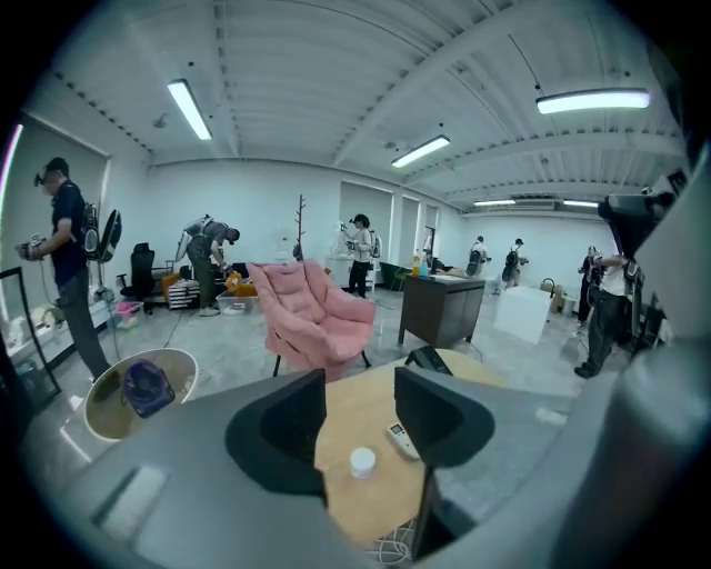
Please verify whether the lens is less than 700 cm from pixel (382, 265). Yep
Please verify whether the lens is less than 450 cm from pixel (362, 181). Yep
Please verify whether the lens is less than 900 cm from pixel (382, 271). Yep
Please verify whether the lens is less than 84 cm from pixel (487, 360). Nope
